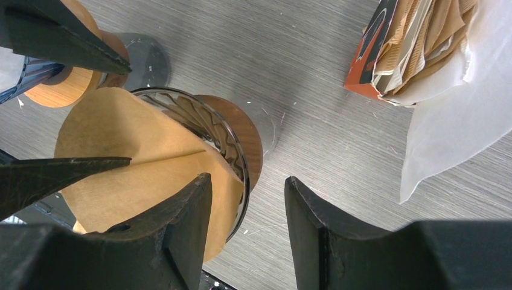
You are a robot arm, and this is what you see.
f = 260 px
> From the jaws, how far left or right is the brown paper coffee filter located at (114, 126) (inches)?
Just about 3.2 inches left.
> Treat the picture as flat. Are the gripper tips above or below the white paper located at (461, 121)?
In the picture, the gripper tips are below the white paper located at (461, 121).
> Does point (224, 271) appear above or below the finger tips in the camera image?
Point (224, 271) appears below the finger tips in the camera image.
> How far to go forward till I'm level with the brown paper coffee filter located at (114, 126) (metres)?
That'd be 0.029 metres.
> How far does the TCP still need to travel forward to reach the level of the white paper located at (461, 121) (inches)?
Something like 0.5 inches.
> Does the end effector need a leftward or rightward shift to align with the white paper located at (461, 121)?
The answer is right.
